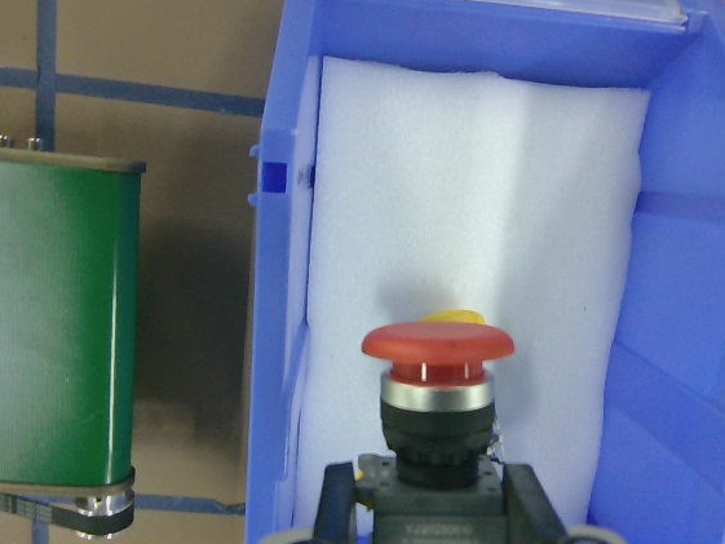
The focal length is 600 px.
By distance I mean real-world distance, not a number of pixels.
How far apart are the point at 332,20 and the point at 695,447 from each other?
251 millimetres

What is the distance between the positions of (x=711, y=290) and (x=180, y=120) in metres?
0.28

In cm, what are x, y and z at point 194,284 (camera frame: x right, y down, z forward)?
(-9.6, 0.8, 34.8)

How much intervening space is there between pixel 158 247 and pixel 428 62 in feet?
0.59

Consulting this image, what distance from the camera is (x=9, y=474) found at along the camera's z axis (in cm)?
28.6

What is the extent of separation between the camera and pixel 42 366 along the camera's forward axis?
0.28 meters

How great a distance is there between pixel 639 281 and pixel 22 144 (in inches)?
13.38

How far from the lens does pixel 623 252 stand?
12.75 inches

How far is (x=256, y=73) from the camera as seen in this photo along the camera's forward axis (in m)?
0.33

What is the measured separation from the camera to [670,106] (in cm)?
29.2

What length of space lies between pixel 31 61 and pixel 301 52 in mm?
184

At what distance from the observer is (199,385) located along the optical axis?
359 mm

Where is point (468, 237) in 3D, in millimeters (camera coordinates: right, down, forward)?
(57, -19, 319)

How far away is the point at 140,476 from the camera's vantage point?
368mm

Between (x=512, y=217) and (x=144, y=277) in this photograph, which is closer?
(x=512, y=217)

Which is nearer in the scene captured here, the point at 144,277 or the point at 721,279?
the point at 721,279

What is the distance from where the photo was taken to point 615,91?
0.31 meters

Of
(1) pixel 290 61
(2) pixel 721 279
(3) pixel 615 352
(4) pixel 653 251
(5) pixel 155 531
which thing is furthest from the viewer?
(5) pixel 155 531

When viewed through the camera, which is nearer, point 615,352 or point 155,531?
point 615,352

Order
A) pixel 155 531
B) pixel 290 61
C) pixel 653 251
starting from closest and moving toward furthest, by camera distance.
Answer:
1. pixel 290 61
2. pixel 653 251
3. pixel 155 531

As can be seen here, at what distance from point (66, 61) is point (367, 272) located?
7.69 inches

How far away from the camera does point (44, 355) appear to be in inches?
10.97

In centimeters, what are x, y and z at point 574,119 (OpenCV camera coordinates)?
(11.0, -7.9, 31.0)
